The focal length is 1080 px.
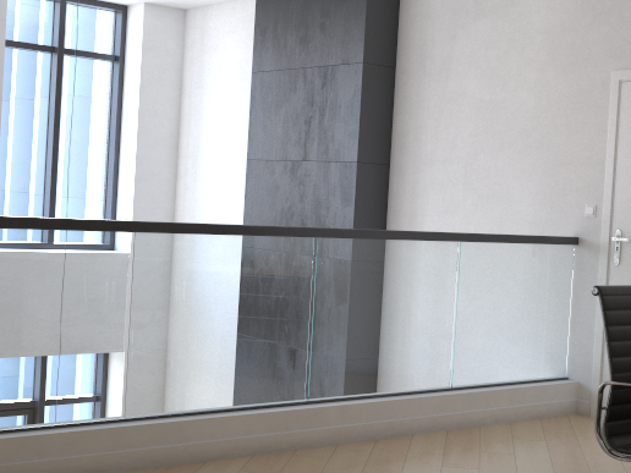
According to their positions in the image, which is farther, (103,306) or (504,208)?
(504,208)

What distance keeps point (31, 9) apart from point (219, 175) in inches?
92.3

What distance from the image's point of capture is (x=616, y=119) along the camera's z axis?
6458mm

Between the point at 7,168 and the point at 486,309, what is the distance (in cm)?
566

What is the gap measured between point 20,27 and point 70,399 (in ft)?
20.7

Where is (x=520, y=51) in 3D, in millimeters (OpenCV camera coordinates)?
(1363, -1230, 7126)

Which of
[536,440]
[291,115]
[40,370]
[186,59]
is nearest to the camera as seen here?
[40,370]

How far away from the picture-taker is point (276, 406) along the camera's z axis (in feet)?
17.8

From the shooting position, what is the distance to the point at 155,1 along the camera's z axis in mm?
10409

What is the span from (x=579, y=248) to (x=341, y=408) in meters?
2.05

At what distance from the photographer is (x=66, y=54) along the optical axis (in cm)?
1049

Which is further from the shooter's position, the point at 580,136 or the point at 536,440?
the point at 580,136

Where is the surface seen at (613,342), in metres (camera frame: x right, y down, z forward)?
(1.08, 0.39, 3.87)

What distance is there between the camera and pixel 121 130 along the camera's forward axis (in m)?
10.8

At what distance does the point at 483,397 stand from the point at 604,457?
2.88 ft

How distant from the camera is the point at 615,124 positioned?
6463 millimetres

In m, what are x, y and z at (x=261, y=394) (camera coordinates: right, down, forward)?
(-0.26, 0.77, 5.38)

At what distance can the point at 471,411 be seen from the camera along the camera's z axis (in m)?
6.11

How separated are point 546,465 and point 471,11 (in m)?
3.50

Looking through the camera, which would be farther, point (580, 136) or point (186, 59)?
point (186, 59)

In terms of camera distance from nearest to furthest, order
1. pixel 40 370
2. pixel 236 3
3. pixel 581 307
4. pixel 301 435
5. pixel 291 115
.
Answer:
pixel 40 370, pixel 301 435, pixel 581 307, pixel 291 115, pixel 236 3

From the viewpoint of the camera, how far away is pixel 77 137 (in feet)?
35.1

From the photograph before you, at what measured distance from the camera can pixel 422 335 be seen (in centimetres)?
599
